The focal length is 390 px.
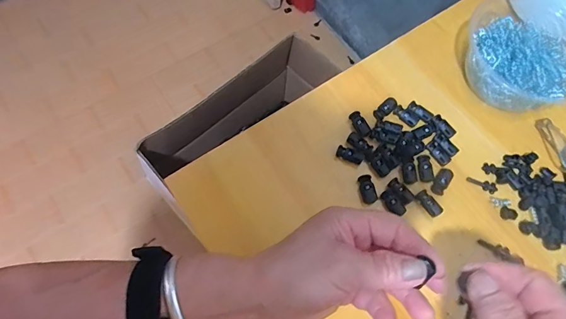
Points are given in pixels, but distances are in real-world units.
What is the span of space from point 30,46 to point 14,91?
149 mm

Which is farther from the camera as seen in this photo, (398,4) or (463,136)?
(398,4)

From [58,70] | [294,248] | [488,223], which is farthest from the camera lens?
[58,70]

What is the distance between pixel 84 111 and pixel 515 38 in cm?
98.3

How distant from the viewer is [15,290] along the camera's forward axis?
0.240 meters

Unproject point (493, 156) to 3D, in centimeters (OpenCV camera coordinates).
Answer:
(21.6, -0.3, 39.8)

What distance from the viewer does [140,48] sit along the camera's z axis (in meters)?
1.088

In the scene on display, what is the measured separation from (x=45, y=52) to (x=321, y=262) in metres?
1.173

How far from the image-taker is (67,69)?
106.6 cm

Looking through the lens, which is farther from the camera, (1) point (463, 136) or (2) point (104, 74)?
(2) point (104, 74)

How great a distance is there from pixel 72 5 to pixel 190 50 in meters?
0.395

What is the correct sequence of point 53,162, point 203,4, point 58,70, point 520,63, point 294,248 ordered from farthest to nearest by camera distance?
point 203,4 → point 58,70 → point 53,162 → point 520,63 → point 294,248

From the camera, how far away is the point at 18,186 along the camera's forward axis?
36.96 inches

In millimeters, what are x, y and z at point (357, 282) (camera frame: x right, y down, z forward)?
(44, 72, 228)

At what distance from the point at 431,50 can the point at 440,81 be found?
4.1cm

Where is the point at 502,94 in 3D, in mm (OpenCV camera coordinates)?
(226, -66, 398)

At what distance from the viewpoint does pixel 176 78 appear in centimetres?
106.1

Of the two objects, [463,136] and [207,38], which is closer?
[463,136]

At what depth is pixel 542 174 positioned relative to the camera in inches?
15.32

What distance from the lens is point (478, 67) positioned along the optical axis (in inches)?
16.05

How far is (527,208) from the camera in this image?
1.226ft

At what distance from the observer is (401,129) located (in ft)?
1.315

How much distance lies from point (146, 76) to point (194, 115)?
0.480 metres
